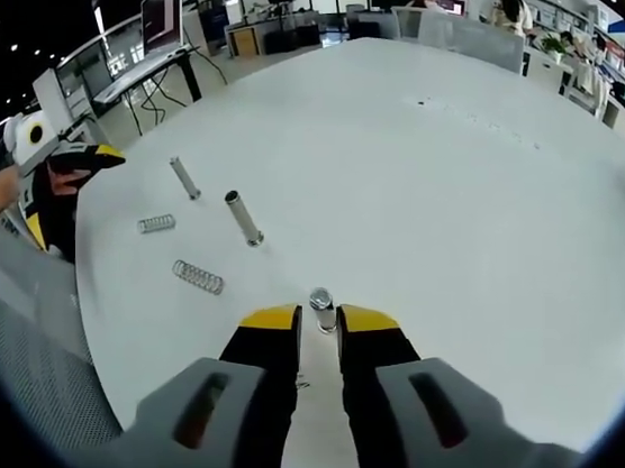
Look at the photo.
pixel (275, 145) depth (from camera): 321 mm
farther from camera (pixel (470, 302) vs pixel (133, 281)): Pixel (133, 281)
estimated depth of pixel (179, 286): 192 mm
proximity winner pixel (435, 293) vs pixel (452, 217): Pixel (435, 293)
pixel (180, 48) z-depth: 408 mm
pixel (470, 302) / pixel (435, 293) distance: 32 mm
